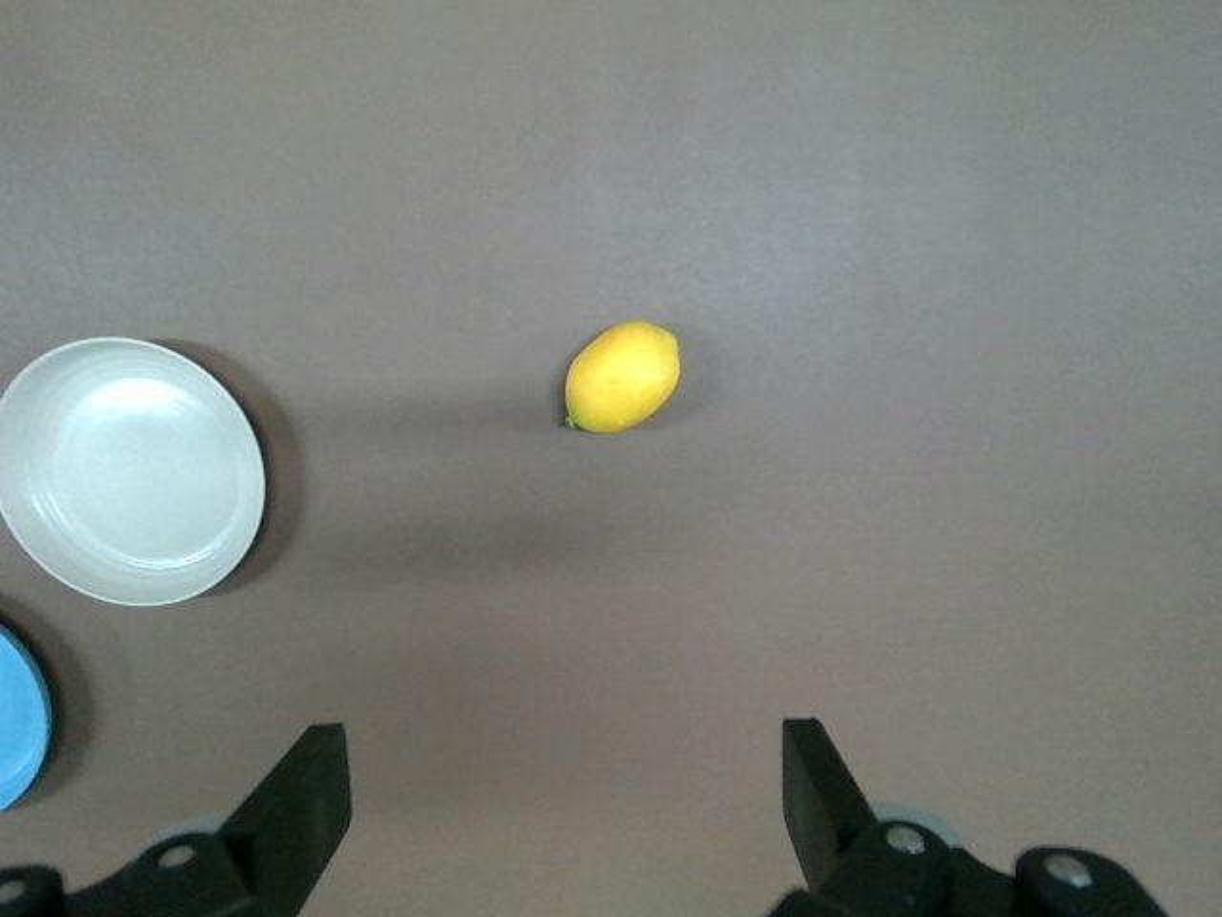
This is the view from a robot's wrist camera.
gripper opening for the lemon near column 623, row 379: 0.075 metres.
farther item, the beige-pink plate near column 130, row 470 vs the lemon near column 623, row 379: The beige-pink plate.
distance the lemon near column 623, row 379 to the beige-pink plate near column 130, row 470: 0.383 metres.
